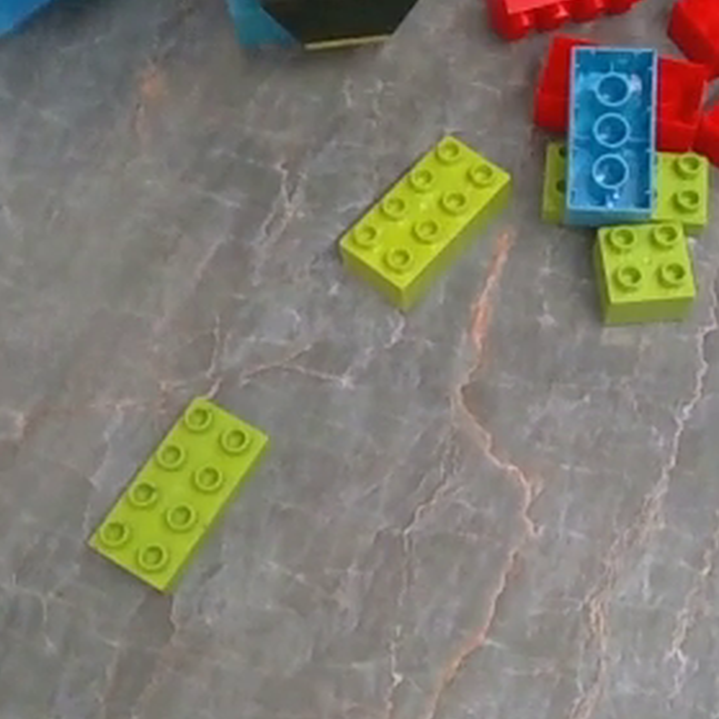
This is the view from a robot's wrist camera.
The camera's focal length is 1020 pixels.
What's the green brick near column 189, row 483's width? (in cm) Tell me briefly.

3.3cm wide.

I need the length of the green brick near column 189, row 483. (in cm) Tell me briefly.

6.4cm end to end.

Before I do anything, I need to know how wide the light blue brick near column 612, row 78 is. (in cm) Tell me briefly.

About 3.1cm.

